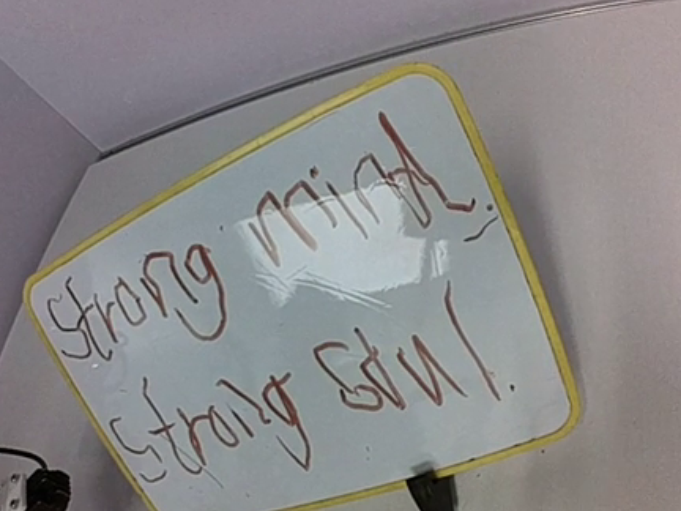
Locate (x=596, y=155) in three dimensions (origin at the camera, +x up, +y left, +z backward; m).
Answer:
(0.079, -0.196, -0.382)

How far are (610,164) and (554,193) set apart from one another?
51 mm

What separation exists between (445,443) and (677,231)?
0.211 m

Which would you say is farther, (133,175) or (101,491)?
(133,175)

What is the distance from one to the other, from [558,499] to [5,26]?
3.103 ft

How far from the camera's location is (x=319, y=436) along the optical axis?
11.66 inches

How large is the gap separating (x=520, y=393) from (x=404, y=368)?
63mm

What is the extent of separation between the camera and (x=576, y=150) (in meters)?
0.394

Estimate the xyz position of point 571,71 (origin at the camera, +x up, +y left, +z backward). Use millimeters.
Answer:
(167, -206, -441)

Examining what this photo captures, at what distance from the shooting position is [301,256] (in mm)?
262

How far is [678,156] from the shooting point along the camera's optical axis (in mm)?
344

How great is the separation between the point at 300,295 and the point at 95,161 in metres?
0.800

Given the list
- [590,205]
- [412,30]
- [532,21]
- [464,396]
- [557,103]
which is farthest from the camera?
[412,30]

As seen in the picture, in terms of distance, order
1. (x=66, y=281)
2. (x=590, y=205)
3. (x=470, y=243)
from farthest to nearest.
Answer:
(x=590, y=205) > (x=66, y=281) > (x=470, y=243)

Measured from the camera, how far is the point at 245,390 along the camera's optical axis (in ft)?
0.975

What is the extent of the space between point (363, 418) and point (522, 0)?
19.72 inches

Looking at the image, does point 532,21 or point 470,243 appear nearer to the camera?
point 470,243

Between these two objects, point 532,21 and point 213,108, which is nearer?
point 532,21

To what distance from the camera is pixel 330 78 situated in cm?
64.7

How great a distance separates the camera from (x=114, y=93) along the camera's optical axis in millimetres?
819

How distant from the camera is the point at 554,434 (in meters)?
0.268

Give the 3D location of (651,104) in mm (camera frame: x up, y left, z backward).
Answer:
(126, -251, -381)

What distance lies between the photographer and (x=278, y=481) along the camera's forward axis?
312mm
